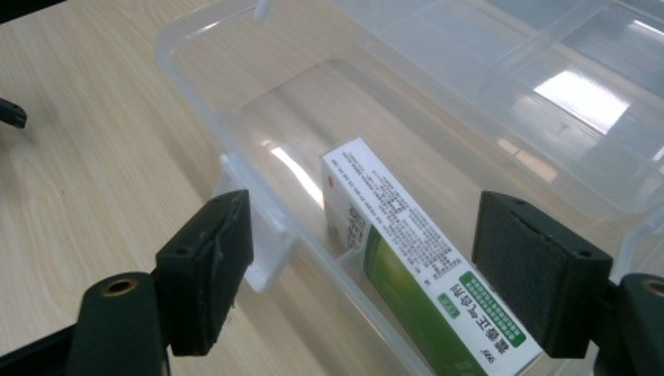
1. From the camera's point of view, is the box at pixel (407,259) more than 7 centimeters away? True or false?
true
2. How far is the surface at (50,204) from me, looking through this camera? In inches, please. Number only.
11.6
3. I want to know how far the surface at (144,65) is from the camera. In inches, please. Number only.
14.9
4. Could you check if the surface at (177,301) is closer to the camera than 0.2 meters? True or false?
true
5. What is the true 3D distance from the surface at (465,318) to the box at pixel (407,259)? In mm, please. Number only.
35
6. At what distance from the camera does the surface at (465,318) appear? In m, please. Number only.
0.149
